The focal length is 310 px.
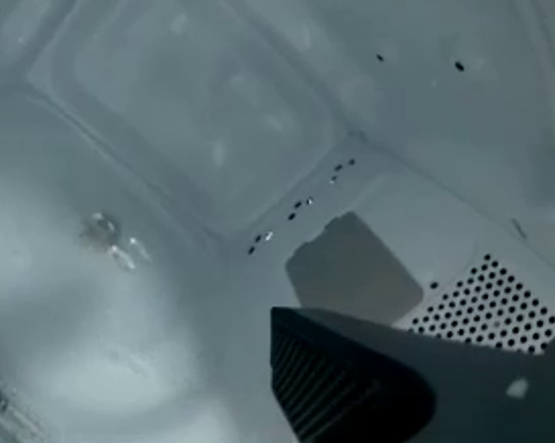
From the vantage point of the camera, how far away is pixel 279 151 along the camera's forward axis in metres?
0.30

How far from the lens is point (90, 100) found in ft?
0.74

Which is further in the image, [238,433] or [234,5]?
[234,5]

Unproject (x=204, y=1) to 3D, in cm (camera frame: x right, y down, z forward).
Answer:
(-4.7, -18.4, 21.5)

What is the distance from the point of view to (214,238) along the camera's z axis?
1.060ft

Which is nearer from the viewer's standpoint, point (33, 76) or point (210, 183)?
point (33, 76)

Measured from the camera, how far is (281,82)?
272 mm

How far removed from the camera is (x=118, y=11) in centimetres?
19.6

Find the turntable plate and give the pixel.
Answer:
(66, 309)

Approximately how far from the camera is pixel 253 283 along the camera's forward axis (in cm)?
27.1

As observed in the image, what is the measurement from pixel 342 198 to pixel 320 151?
6.5cm

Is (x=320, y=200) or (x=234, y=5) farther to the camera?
(x=320, y=200)

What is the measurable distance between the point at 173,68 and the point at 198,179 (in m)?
0.11

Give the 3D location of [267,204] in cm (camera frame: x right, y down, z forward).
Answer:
(-1.0, -1.7, 32.5)

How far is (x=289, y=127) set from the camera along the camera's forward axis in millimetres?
295

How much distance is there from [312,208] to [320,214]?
0.01 metres

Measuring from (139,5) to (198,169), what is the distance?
165 mm

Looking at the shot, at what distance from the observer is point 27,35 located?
0.501 feet
